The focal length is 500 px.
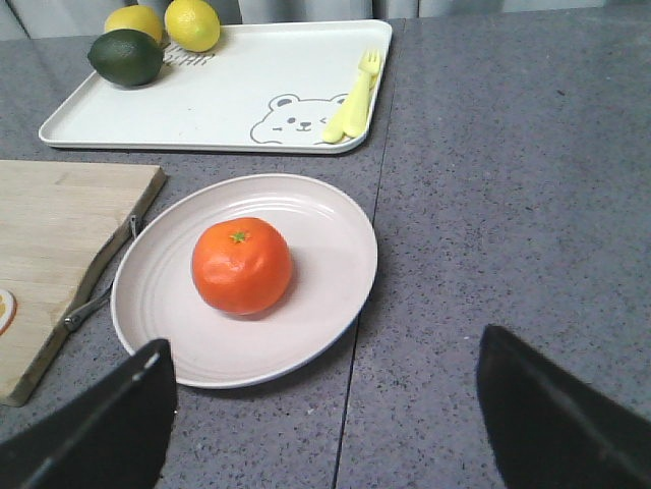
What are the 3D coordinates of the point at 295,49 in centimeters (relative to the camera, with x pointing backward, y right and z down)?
(-64.3, -3.4, -23.4)

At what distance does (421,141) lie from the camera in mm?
485

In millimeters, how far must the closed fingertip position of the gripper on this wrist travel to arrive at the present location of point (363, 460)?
200

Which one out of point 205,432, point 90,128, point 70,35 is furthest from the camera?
point 70,35

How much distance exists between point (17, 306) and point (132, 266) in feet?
0.300

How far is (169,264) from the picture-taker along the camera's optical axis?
16.02 inches

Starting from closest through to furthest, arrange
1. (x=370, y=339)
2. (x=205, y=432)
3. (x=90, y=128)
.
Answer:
(x=205, y=432) → (x=370, y=339) → (x=90, y=128)

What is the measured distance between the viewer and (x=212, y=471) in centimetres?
29.7

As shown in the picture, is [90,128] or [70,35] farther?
[70,35]

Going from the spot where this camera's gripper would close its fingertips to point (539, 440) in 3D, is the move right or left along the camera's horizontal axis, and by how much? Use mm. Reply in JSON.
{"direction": "right", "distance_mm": 34}

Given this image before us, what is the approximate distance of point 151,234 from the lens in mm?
410

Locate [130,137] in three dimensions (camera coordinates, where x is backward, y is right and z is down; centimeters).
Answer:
(-55.6, -21.1, -10.5)

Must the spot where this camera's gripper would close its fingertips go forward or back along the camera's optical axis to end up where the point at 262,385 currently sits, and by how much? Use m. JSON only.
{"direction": "forward", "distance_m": 0.214}

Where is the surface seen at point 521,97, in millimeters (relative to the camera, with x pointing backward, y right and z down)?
(-511, 202, -137)

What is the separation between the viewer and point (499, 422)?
0.339ft

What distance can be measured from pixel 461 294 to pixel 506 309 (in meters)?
0.031

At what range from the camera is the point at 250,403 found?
12.71 inches

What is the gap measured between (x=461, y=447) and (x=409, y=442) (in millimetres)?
29

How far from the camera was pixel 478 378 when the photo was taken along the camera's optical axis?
115 millimetres

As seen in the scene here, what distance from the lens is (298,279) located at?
38.3 centimetres

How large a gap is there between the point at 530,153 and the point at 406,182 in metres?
0.114

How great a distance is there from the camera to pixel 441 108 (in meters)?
0.517

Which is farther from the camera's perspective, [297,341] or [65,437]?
[297,341]

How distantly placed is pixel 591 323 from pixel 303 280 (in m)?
0.198

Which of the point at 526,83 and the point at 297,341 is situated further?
the point at 526,83

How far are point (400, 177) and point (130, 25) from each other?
1.388 feet

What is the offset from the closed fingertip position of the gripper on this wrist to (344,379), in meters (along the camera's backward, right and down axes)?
(-0.209, 0.011, 0.063)
